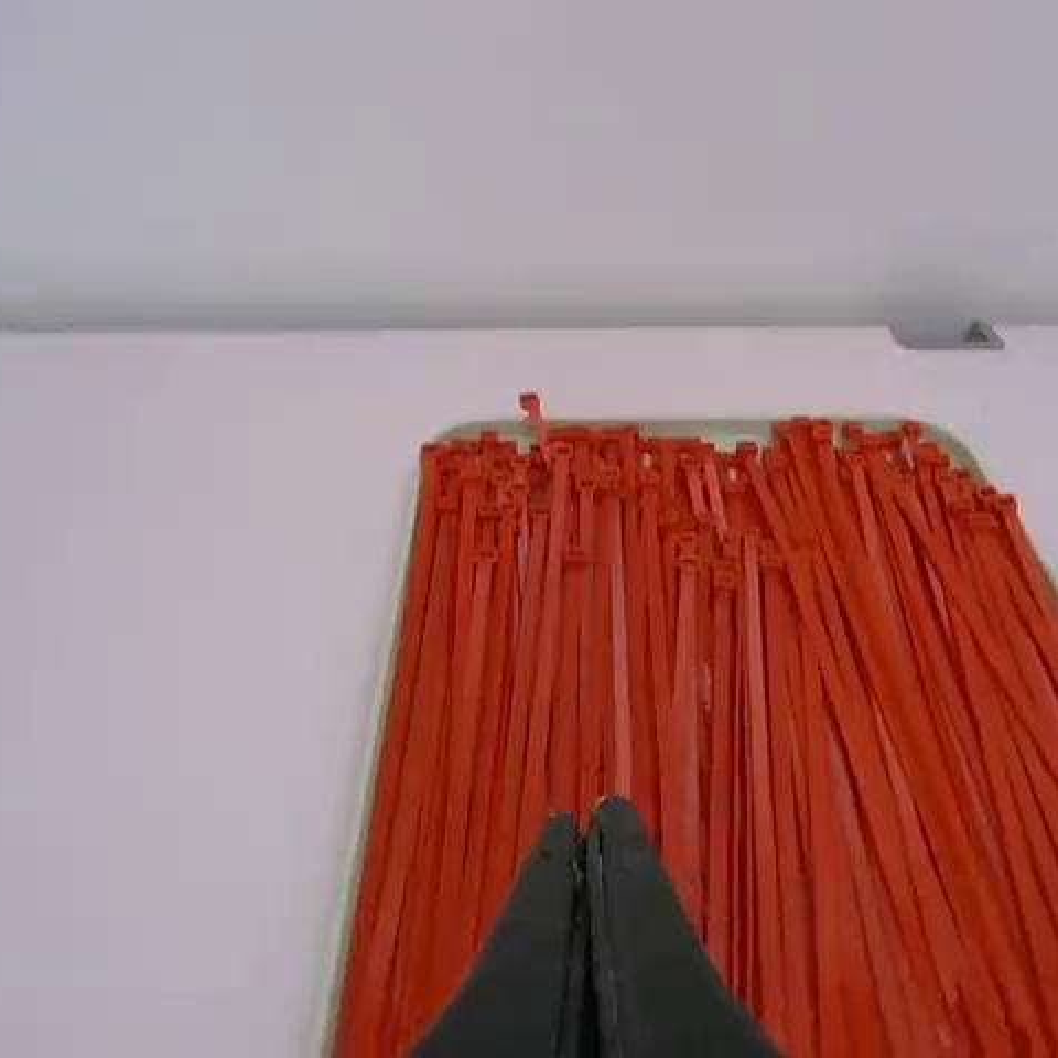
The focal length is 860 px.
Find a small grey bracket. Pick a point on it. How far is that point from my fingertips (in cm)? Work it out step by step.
Where the fingertips would meet: pixel (589, 849), depth ~ 9.5 cm
Small grey bracket: pixel (911, 336), depth ~ 55.7 cm
Ahead = object depth - fingertip depth = 55.7 - 9.5 = 46.2 cm
Right of the fingertips ~ 21.1 cm
Down from the fingertips ~ -16.5 cm
Total distance = sqrt(ahead**2 + right**2 + down**2) = sqrt(46.2**2 + 21.1**2 + (-16.5)**2) = 53.4 cm
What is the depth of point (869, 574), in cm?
34.3
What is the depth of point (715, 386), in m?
0.48
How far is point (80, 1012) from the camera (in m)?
0.22
